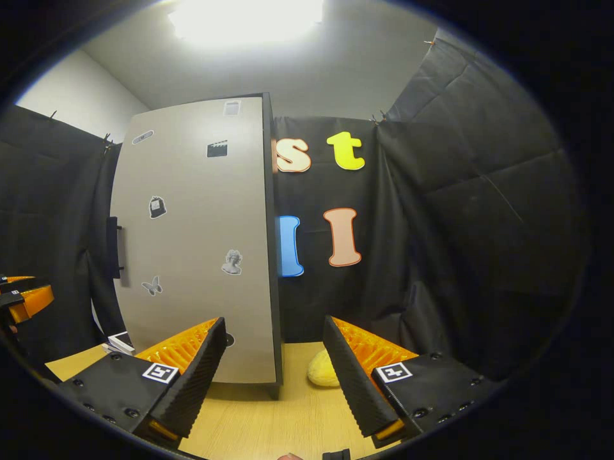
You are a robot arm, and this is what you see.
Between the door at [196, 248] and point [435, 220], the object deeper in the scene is point [435, 220].
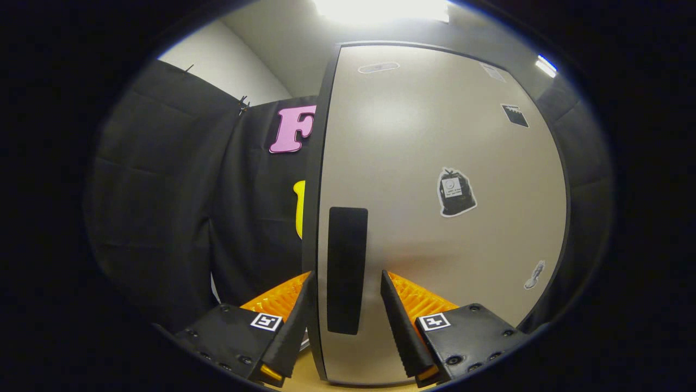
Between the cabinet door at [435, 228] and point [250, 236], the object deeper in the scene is point [250, 236].
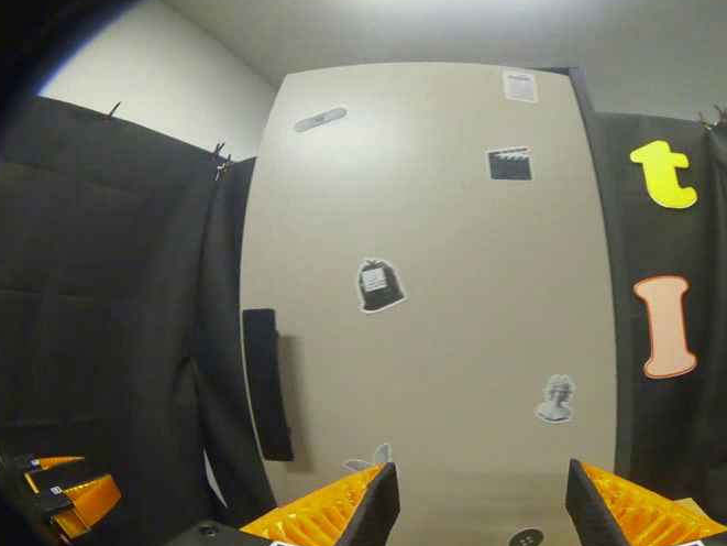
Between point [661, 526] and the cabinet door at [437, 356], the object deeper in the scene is the cabinet door at [437, 356].
